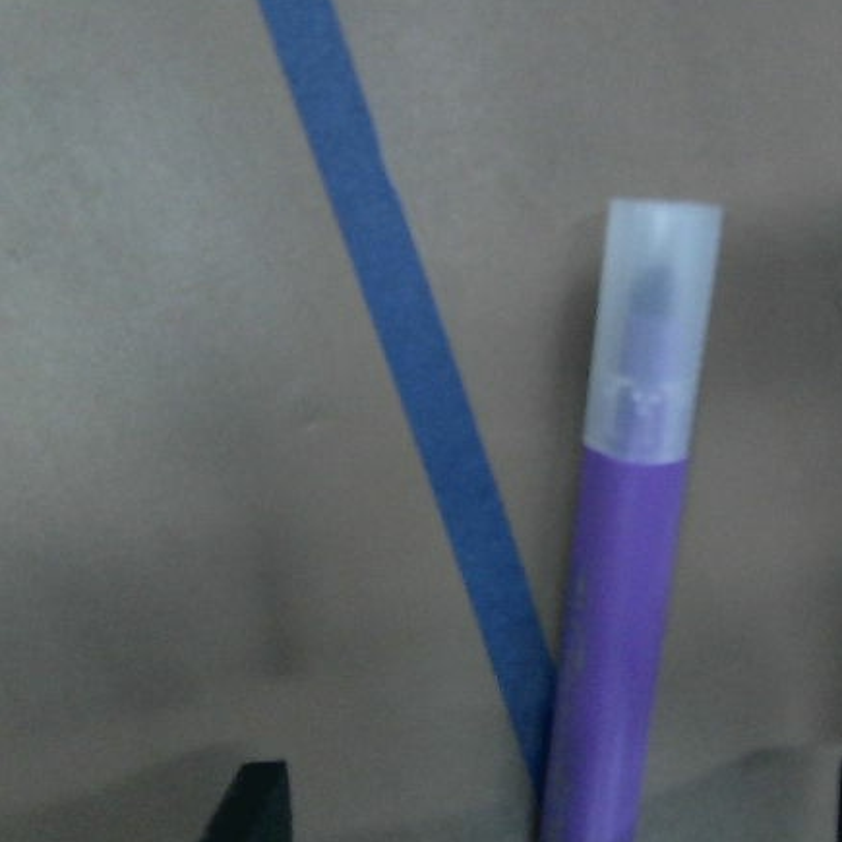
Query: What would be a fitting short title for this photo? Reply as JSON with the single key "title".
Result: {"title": "Purple marker beside a strip of blue tape"}
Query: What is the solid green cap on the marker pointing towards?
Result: The marker's cap is not solid green but clear and see-through, and it points towards the top of the photo.
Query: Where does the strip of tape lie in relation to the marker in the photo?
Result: The tape lies to the left of the marker, with its lower end meeting the marker's side.
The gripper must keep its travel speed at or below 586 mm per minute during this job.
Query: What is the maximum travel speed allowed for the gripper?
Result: 586 mm per minute
Query: vertical distance from gripper axis to the pen at (620,637) (gripper frame)? (Unit: centimetres)
Result: 3.0 centimetres up
